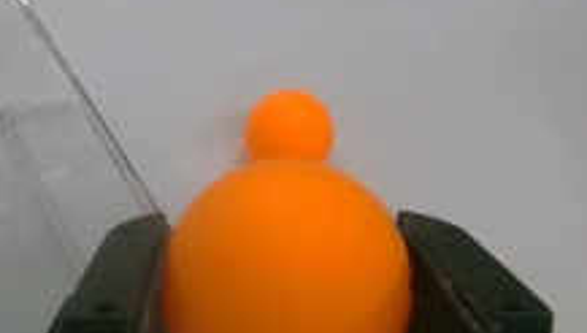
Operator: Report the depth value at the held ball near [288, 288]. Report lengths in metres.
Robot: Roughly 0.071 m.
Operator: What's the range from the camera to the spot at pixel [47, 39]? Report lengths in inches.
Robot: Roughly 6.9 in.
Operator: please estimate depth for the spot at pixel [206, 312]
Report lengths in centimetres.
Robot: Roughly 7.4 cm.
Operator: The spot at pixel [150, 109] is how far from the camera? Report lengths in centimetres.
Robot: Roughly 27.7 cm.
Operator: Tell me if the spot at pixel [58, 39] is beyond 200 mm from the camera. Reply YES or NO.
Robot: YES.
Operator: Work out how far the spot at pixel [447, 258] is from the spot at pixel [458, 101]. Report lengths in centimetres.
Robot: Roughly 29.6 cm.
